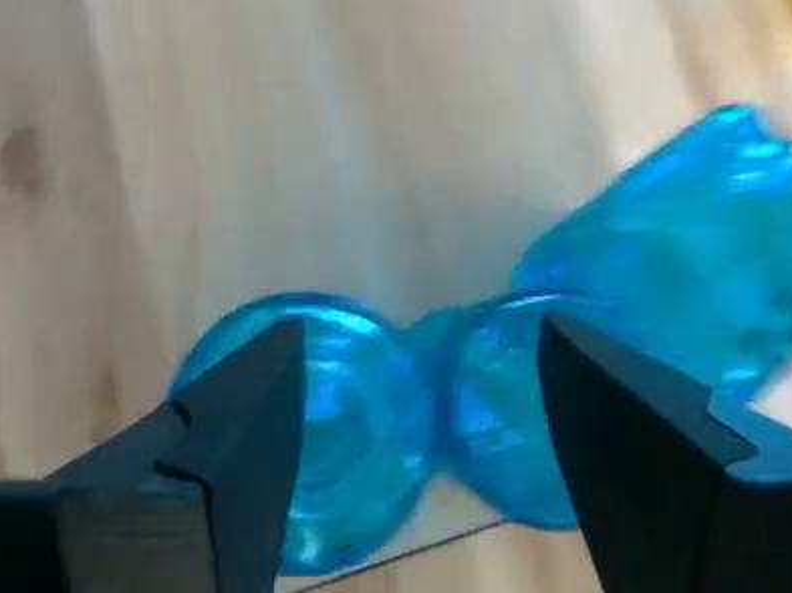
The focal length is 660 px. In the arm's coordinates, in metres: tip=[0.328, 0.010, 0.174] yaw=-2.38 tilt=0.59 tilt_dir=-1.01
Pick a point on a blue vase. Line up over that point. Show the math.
Blue vase: at (371, 390)
Going straight down, the gripper lands at: (374, 353)
Gap right in the image ~ 0.000 m
Gap up in the image ~ -0.009 m
Image right, in the arm's axes = (cos(yaw), sin(yaw)) = (cos(-2.38), sin(-2.38)) = (-0.724, -0.690)
Image up, in the arm's axes = (-sin(yaw), cos(yaw)) = (0.690, -0.724)
Move = gap right * image right + gap up * image up = 0.000 * (-0.724, -0.690) + (-0.009) * (0.690, -0.724) = (-0.006, 0.007) m
Target = tip + move = (0.328, 0.010) + (-0.006, 0.007) = (0.322, 0.017) m
Distance to move = sqrt((-0.006)**2 + 0.007**2) = 0.009 m
Already lined up (within 0.02 m)? 0.009 < 0.02, so yes
